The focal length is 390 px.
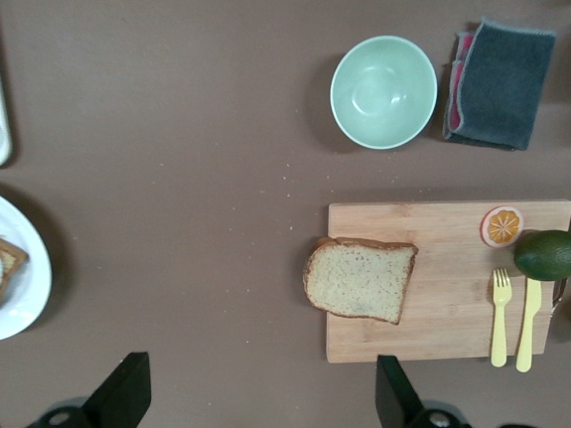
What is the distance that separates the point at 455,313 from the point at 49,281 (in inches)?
22.02

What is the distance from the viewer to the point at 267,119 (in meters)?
0.486

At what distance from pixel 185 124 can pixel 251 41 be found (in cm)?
12.9

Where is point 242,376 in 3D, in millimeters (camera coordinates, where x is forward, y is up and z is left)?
(578, -248, 65)

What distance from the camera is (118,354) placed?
1.850 feet

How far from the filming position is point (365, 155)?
0.500 metres

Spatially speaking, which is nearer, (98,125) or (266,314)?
(98,125)

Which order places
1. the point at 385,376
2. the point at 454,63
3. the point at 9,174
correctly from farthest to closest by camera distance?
the point at 9,174, the point at 454,63, the point at 385,376

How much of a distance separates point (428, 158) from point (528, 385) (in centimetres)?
40.9

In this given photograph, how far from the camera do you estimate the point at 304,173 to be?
50.4 centimetres

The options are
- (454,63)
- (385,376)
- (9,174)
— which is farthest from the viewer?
(9,174)

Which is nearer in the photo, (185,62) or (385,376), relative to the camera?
(385,376)

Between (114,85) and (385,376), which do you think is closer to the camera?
(385,376)

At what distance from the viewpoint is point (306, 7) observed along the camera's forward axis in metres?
0.454

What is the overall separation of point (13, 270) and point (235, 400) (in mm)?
364

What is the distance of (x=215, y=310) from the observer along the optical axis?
0.550 m

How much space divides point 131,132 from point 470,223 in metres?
0.457

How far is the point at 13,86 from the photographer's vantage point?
470 mm

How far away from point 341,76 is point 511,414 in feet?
1.948

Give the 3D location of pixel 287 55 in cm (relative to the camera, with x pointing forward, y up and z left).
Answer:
(46.7, 19.1, -0.3)

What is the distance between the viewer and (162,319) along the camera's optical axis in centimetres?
55.1

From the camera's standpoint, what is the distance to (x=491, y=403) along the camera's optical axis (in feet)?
1.961

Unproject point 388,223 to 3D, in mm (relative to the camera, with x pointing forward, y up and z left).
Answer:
(509, -13, -138)
